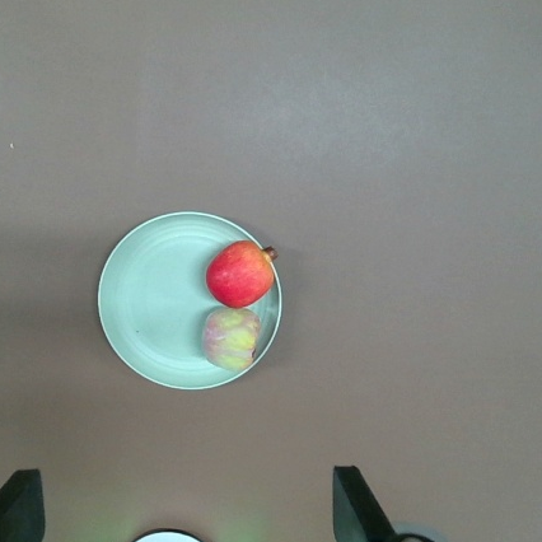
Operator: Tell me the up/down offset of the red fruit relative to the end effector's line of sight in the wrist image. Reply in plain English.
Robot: The red fruit is 0.046 metres up.
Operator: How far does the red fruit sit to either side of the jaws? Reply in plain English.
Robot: Best guess: 0.036 metres to the right.
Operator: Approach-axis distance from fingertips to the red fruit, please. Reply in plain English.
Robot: 0.372 metres in the pointing direction.
